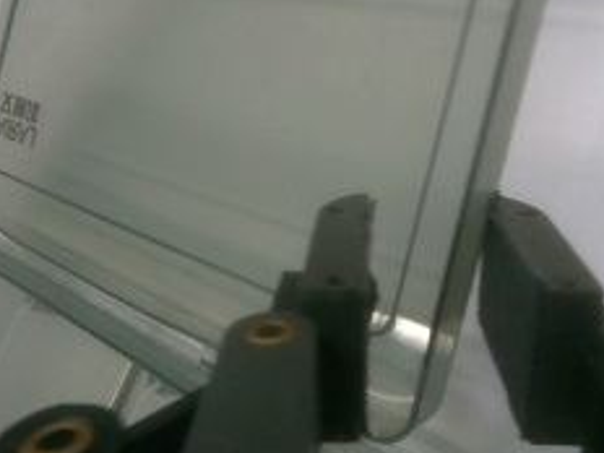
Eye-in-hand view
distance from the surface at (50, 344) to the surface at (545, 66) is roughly 14.3 cm
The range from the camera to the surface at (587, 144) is 12.9 cm.
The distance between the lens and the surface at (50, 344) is 14.9 cm.
